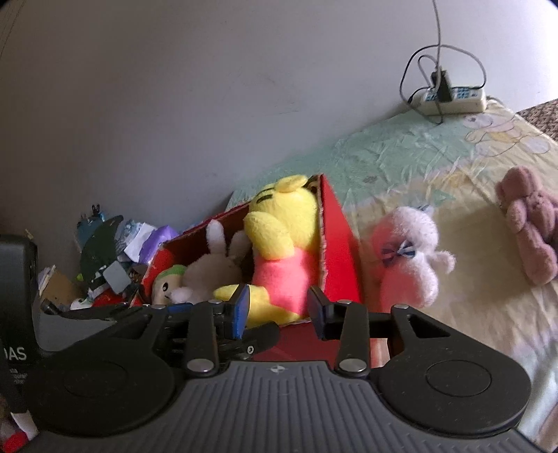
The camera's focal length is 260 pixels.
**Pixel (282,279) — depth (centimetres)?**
18.9 cm

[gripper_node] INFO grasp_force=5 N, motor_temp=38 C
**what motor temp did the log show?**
The log shows a motor temp of 38 C.

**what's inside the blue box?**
The box is red, not blue; it holds plush toys

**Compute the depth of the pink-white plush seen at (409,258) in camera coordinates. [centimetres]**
24.0 cm

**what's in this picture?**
A black gripper in front of an open box full of plush toys, with more plush toys on the surface around it and a power strip at the back.

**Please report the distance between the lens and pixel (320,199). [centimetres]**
25.6 cm

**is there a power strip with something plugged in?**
Yes, at the top right

